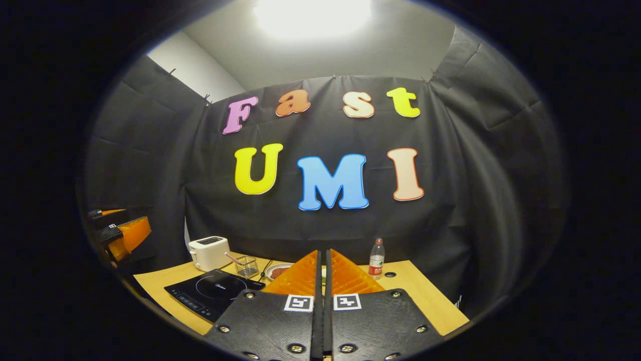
(1) Next, the distance between the spot at pixel 224,101 and the white plate seen at 277,271. Reply in plain English.
Solution: The distance separating the spot at pixel 224,101 and the white plate seen at 277,271 is roughly 55.3 inches.
(2) Depth-wise, the white plate seen at 277,271 or the spot at pixel 205,214: which comes first? Reply in plain English.
Solution: Between the white plate seen at 277,271 and the spot at pixel 205,214, the one that comes first in depth is the white plate seen at 277,271.
(3) I want to know how far the spot at pixel 302,152 is from the camera. Reply in plain English.
Solution: The spot at pixel 302,152 lies at roughly 33.6 inches from the camera.
(4) For this image, determine the depth of the spot at pixel 186,209. Reply in plain English.
Solution: The spot at pixel 186,209 lies at roughly 32.5 inches from the camera.
(5) Does the spot at pixel 419,193 or the spot at pixel 224,101 sit farther from the camera? Reply in plain English.
Solution: Of the spot at pixel 419,193 and the spot at pixel 224,101, the more distant from the viewpoint is the spot at pixel 224,101.
